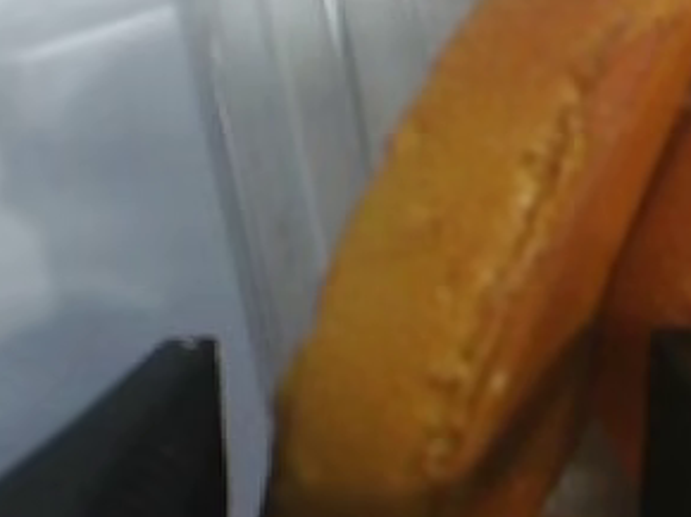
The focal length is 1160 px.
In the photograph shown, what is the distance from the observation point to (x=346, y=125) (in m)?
0.182

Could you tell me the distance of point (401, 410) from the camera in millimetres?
101

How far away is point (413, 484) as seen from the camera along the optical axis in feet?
0.339

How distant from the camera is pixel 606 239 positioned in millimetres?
116

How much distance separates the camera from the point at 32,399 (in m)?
0.194

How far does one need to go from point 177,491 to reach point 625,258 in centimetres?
5.4

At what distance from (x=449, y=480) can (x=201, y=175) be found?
9.2cm

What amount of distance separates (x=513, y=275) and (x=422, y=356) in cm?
1.0

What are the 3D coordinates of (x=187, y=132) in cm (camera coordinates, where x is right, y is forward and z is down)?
(-2.4, 18.1, -2.0)

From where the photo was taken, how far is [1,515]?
0.277 feet

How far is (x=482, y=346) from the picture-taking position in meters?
0.098

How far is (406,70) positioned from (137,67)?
41mm

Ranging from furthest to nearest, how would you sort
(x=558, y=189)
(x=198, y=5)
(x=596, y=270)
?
(x=198, y=5)
(x=596, y=270)
(x=558, y=189)

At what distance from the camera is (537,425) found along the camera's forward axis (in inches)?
4.92

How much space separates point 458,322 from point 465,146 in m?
0.015

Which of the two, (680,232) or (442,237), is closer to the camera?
(442,237)

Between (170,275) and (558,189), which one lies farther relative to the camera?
(170,275)

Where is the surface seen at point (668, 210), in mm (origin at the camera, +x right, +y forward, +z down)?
(34, 122, -5)

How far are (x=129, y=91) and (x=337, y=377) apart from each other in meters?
0.089

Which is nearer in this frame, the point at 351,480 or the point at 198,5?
the point at 351,480

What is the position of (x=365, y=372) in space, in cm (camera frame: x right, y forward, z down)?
(0.2, 10.2, 1.0)

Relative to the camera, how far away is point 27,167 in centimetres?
18.2

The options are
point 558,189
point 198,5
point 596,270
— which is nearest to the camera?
point 558,189
